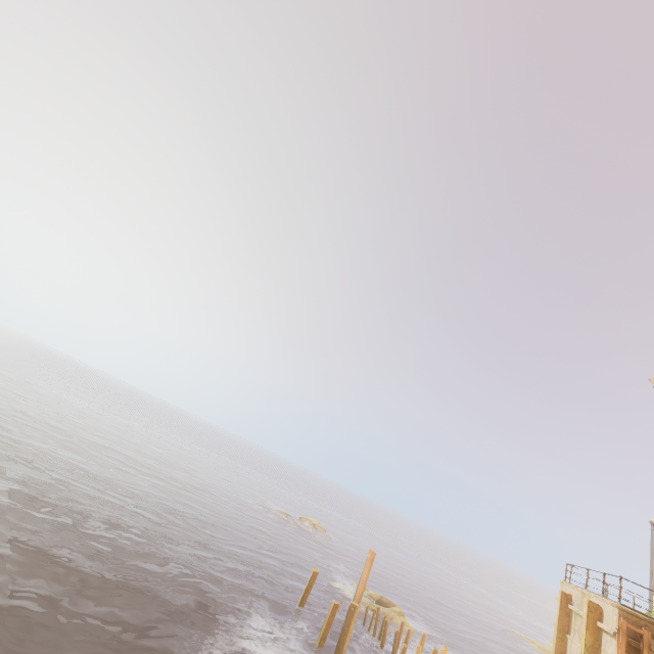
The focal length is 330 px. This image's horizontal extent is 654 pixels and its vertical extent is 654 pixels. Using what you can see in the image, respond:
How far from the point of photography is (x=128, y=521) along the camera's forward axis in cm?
2394

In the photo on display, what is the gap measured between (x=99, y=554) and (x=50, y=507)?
5660mm

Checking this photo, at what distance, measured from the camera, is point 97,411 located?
74.7 m

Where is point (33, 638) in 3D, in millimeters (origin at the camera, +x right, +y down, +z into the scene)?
(-10009, 10601, 11141)

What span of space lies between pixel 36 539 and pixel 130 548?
5294mm

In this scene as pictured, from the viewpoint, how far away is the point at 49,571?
14.8 meters

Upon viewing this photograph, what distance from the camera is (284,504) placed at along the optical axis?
68688 mm

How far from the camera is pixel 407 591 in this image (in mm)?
43469

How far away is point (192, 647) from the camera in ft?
46.9

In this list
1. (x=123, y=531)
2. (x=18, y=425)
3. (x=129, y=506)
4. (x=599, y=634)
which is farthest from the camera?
(x=18, y=425)

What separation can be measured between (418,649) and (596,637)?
9608 mm

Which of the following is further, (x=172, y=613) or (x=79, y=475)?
(x=79, y=475)

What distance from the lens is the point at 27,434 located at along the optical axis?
3297 cm

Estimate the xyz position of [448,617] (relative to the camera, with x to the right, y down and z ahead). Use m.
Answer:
(14.74, 35.40, 39.81)

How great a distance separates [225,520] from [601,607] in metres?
33.2

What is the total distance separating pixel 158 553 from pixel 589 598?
24.1m

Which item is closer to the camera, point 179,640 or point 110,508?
point 179,640

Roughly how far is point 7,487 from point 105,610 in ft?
41.1

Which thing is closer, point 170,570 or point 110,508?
point 170,570

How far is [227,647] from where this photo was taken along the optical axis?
14922 millimetres

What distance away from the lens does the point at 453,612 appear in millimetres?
43719

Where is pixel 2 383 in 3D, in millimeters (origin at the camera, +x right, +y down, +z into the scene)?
(-53268, 9311, 53688)

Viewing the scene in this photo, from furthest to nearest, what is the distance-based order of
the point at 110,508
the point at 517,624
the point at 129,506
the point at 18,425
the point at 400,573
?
1. the point at 517,624
2. the point at 400,573
3. the point at 18,425
4. the point at 129,506
5. the point at 110,508
